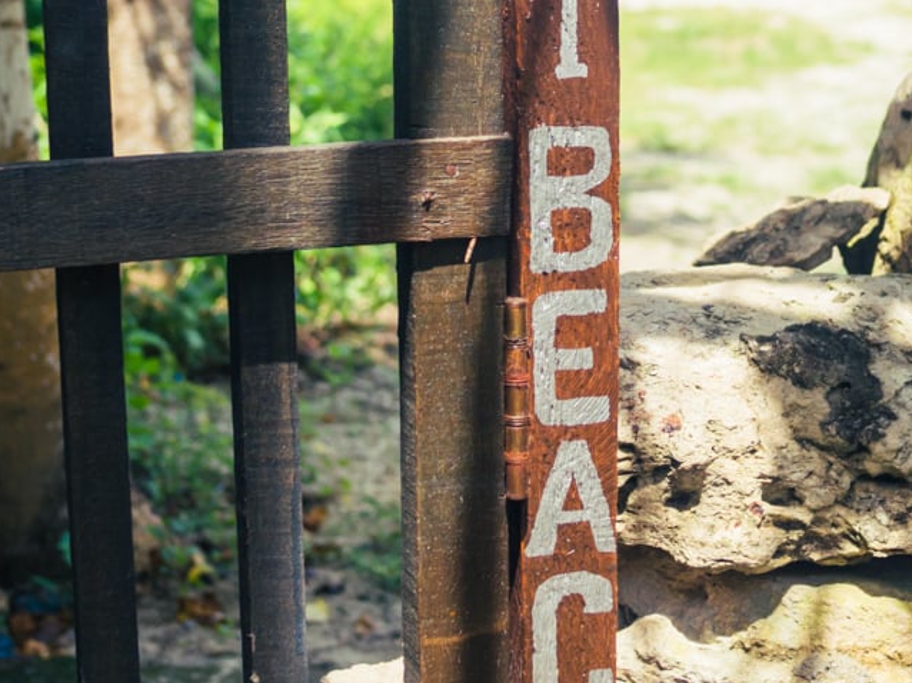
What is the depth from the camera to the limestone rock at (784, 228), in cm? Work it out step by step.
Edge pixels: (704, 266), (868, 188)
Real span parallel to the image plane ≈ 31.2 cm
Apparent span = √((868 − 704)² + (266 − 188)²) = 182 px
Focal length ≈ 1600 px
Depth = focal length × real span / apparent span = 1600 × 31.2 / 182 = 274.3 cm
